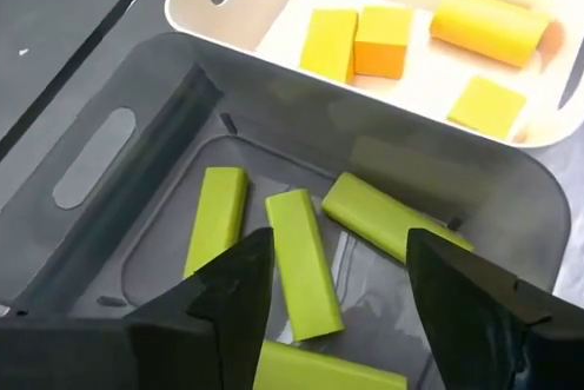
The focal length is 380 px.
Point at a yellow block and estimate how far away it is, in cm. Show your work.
Position in the image: (329, 46)
Endpoints: (305, 42), (352, 46)
Apparent size = sqrt((352 - 305)^2 + (46 - 42)^2) = 47 px
Physical size: about 2.9 cm
Depth = focal length * physical size / apparent size = 380 * 2.9 / 47 = 23.4 cm
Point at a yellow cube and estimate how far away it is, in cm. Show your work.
Position in the image: (383, 32)
Endpoints: (356, 37), (406, 44)
Apparent size = sqrt((406 - 356)^2 + (44 - 37)^2) = 50 px
Physical size: about 3.0 cm
Depth = focal length * physical size / apparent size = 380 * 3.0 / 50 = 22.8 cm
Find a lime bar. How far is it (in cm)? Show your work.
Position in the image: (312, 308)
Endpoints: (284, 194), (319, 334)
Apparent size = sqrt((319 - 284)^2 + (334 - 194)^2) = 144 px
Physical size: about 7.5 cm
Depth = focal length * physical size / apparent size = 380 * 7.5 / 144 = 19.8 cm
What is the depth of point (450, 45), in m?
0.251
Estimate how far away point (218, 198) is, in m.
0.217
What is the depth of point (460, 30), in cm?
23.2
